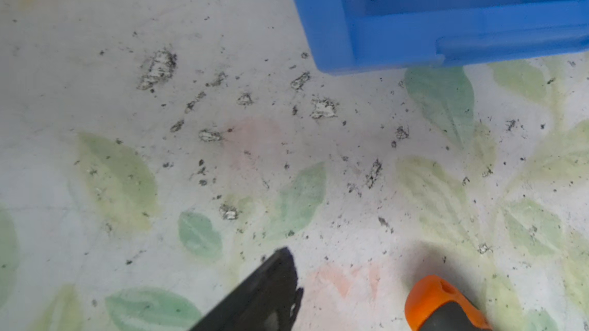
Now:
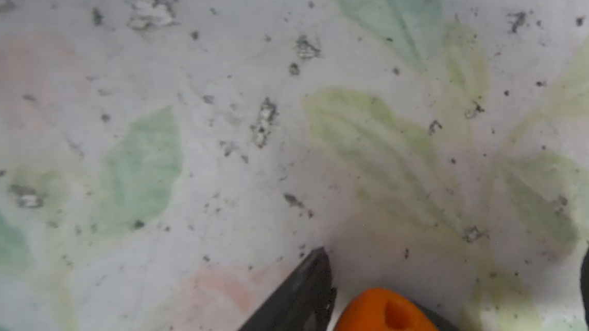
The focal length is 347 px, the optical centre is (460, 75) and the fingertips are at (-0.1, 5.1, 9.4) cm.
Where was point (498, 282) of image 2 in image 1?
[497, 281]
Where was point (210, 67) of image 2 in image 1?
[349, 140]
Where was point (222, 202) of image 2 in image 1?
[342, 221]
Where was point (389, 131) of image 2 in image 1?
[441, 182]
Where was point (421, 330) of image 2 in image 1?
[459, 297]
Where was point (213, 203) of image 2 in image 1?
[337, 221]
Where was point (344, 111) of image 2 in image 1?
[417, 169]
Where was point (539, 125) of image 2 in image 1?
[521, 182]
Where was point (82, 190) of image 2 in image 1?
[263, 209]
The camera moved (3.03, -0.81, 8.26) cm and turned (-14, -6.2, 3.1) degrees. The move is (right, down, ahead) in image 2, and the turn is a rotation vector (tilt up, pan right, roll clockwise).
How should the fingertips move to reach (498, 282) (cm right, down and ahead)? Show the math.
In image 1: (497, 281)
Lens distortion: small
Corrected for the turn = (497, 281) rotated by (14, 6.2, -3.1) degrees = (538, 179)
Shift in y = 179 - 282 = -103 px
Pixels from centre = 179 - 75 = 104 px
Depth = (focal length · move down - pixels from centre · move ahead) / shift = (347 · (-0.81) - 104 · 8.26) / (-103) = (-281.07 - 859.04) / (-103) = -1140.11 / (-103) = 11.1 cm
Right of the camera ≈ 1.2 cm
Down from the camera ≈ 6.2 cm
From the fingertips = (right, down, depth) - fingertips = (1.2, 6.2, 11.1) - (-0.1, 5.1, 9.4) = (1.3, 1.1, 1.7) cm
Between the fingers? maybe
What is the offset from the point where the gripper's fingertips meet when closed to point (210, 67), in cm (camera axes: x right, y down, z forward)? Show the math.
In image 1: (349, 140)
Lens distortion: small
Corrected for the turn = (349, 140) rotated by (14, 6.2, -3.1) degrees = (392, 58)
Shift in x = 392 - 210 = 182 px
Pixels from centre = 392 - 460 = -68 px
Depth = (focal length · move right - pixels from centre · move ahead) / shift = (347 · 3.03 - (-68) · 8.26) / 182 = (1051.41 - (-561.68)) / 182 = 1613.09 / 182 = 8.9 cm
Right of the camera = (x - centre x) · depth / focal length = (210 - 460) · 8.9 / 347 = -6.4 cm
Down from the camera = (y - centre y) · depth / focal length = (67 - 75) · 8.9 / 347 = -0.2 cm
From the fingertips = (right, down, depth) - fingertips = (-6.4, -0.2, 8.9) - (-0.1, 5.1, 9.4) = (-6.3, -5.3, -0.5) cm
Between the fingers? no
